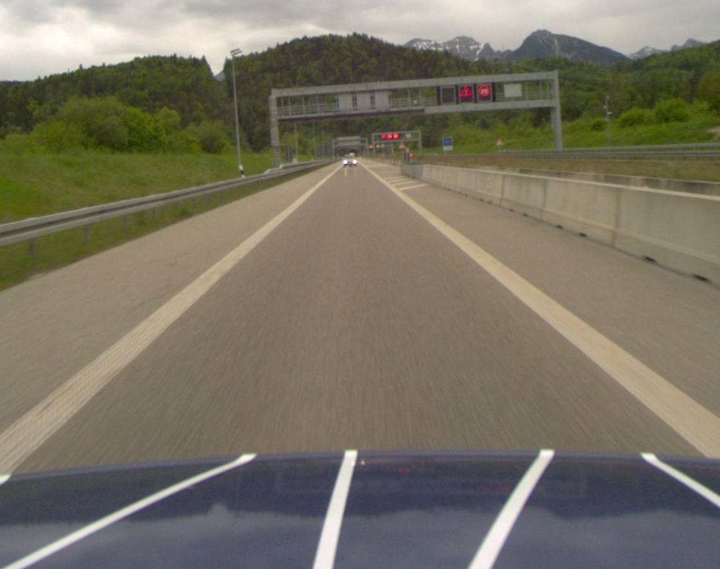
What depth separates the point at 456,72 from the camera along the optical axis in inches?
2287

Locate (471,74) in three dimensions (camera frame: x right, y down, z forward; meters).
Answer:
(11.86, -22.09, 58.68)

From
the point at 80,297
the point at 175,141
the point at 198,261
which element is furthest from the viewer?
the point at 175,141

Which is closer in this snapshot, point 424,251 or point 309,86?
point 424,251

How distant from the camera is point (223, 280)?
8.20m

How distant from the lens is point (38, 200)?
17.8 meters

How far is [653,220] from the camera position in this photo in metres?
7.56

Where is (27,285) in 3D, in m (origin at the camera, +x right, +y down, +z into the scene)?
(-4.73, -0.02, 8.36)

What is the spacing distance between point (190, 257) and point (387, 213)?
282 inches

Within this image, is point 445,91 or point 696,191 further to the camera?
point 445,91

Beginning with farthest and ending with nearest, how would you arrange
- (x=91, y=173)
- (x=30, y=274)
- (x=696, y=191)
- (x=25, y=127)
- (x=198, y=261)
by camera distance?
(x=25, y=127), (x=91, y=173), (x=696, y=191), (x=198, y=261), (x=30, y=274)

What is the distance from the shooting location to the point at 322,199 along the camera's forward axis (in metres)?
22.2

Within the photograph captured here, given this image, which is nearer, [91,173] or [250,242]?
[250,242]

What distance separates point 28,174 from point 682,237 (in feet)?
71.6

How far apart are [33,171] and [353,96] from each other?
4228 centimetres

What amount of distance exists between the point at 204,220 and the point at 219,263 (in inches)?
279

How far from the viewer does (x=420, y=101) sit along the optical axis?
60548 mm

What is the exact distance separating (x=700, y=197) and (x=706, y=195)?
0.19 m

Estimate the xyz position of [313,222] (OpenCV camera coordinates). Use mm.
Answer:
(-1194, -1586, 14577)

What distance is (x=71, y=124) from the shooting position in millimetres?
38697

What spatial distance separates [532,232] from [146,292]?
7.35 meters

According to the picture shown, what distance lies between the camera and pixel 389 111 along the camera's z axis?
59.3 m

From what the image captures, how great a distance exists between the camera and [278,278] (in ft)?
26.7
